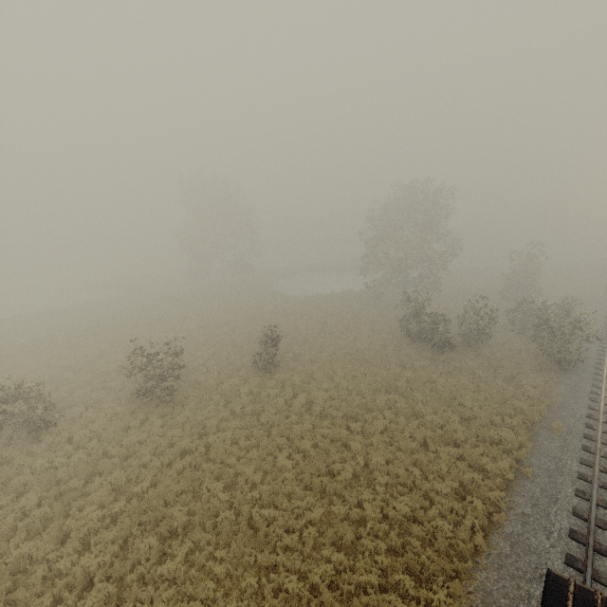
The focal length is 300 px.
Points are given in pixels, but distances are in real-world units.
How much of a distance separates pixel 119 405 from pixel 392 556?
1581 centimetres

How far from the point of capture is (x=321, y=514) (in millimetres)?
10812

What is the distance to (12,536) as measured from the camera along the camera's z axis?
33.2 feet

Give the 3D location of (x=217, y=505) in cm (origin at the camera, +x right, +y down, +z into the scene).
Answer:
(-304, 718, 1076)

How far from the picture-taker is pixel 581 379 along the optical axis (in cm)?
1872

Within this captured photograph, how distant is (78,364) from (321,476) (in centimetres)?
1947

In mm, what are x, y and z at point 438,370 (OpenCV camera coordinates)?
(9275, 4589, 20828)

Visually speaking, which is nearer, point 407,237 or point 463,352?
point 463,352

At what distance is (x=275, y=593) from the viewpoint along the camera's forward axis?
27.9ft

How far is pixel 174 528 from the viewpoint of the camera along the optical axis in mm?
10164

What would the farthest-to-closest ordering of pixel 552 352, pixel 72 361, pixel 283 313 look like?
pixel 283 313, pixel 72 361, pixel 552 352

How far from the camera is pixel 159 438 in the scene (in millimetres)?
14117

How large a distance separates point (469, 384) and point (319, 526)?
42.9 feet

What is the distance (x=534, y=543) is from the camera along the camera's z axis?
920 cm

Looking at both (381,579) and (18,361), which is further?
(18,361)

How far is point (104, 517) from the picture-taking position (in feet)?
35.4

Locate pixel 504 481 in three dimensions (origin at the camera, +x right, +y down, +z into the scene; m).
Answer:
(7.88, 6.99, 11.93)

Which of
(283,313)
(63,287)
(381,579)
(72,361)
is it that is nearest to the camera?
(381,579)

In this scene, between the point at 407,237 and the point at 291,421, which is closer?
the point at 291,421

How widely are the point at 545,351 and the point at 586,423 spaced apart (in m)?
7.33

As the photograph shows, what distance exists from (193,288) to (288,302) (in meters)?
18.0
